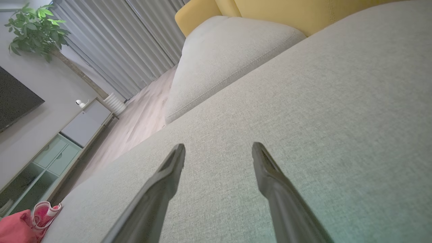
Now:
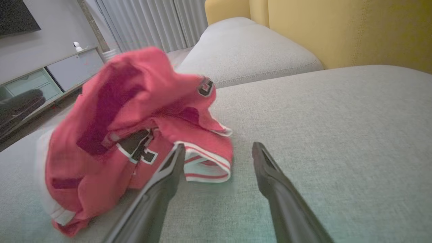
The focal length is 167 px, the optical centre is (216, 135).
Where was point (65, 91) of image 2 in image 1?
[84, 147]
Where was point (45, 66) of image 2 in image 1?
[59, 131]
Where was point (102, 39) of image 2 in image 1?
[98, 88]
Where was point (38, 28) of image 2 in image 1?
[42, 101]
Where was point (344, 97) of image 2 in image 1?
[329, 62]
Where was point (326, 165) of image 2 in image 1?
[327, 144]
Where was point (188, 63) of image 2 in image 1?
[177, 82]
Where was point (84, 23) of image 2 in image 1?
[79, 81]
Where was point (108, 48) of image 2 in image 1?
[107, 94]
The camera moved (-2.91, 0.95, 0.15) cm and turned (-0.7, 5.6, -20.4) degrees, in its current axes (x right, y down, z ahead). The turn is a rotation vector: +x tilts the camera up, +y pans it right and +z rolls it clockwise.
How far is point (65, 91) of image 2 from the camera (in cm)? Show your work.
Same point in image 1: (84, 147)
Lens distortion: small
Corrected for the turn = (84, 147) rotated by (0.7, -5.6, 20.4) degrees = (60, 92)
Shift in x = 60 - 65 = -5 px, too small to triangulate
Depth by eye ≈ 193.9 cm
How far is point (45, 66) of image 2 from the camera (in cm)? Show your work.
Same point in image 1: (59, 131)
Lens distortion: too large to triangulate
Depth by eye ≈ 173.9 cm
